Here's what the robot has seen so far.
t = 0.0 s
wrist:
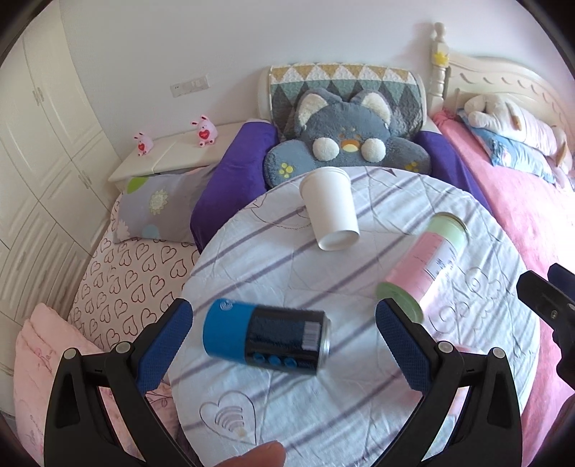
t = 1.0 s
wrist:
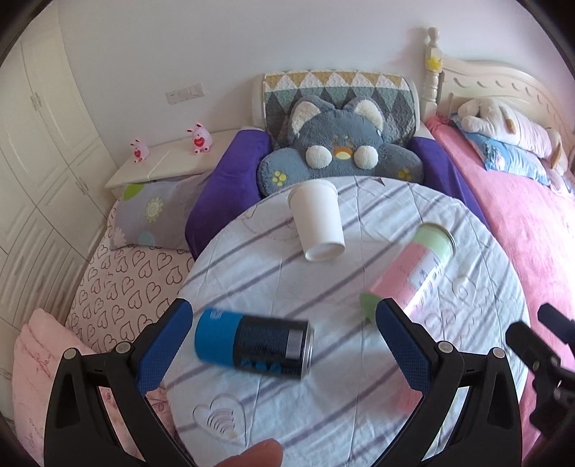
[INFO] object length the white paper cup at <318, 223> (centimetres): 10.8
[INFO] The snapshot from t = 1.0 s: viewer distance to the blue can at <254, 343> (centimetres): 17.8
